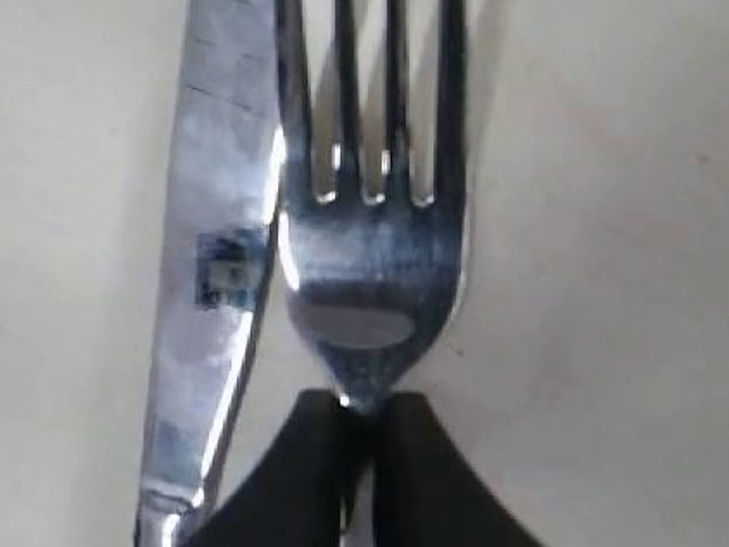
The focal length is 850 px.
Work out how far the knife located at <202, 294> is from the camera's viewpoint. 130 millimeters.
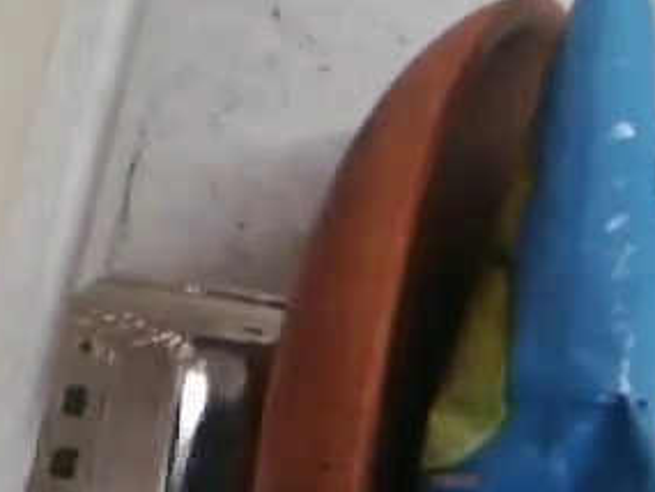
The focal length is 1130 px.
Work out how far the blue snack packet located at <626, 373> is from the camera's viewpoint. 105 millimeters.
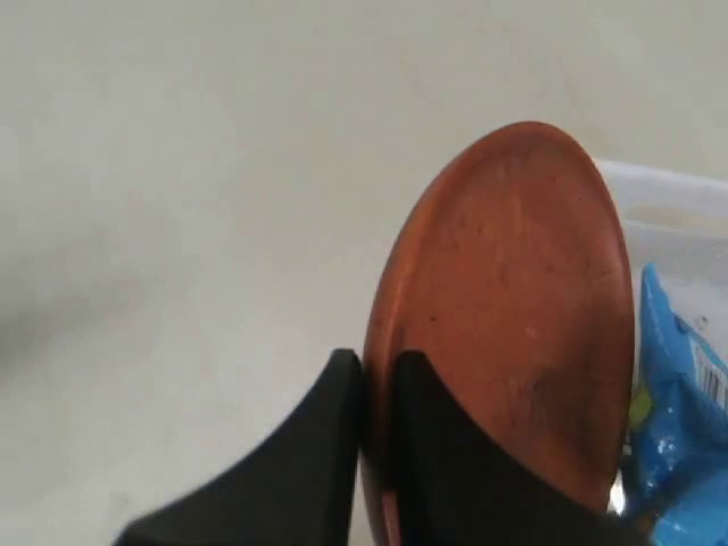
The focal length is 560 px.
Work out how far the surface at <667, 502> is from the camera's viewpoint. 200 millimeters.
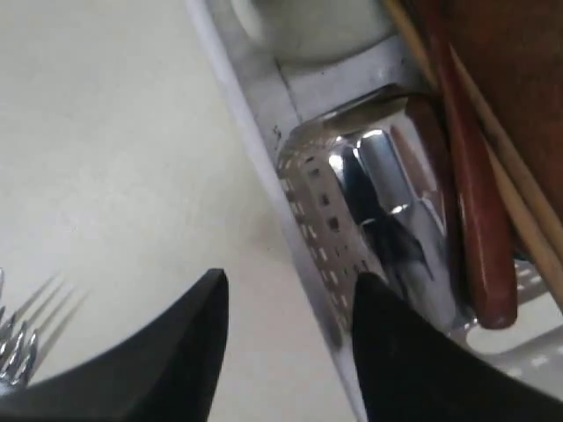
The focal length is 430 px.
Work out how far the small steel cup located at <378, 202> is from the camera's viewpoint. 133 millimeters.
